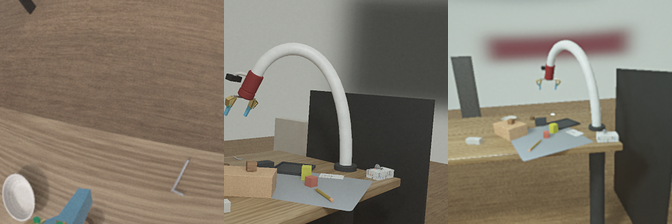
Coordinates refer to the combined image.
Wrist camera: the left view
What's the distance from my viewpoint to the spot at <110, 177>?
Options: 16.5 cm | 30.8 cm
30.8 cm
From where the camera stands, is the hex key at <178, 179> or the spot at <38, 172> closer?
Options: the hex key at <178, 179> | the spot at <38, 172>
the hex key at <178, 179>
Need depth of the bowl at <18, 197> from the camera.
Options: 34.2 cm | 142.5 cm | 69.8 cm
34.2 cm
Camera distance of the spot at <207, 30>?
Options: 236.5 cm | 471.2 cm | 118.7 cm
118.7 cm
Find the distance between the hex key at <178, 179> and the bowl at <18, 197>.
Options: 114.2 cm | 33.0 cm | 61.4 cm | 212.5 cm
33.0 cm
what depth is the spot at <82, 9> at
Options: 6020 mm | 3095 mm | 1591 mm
1591 mm
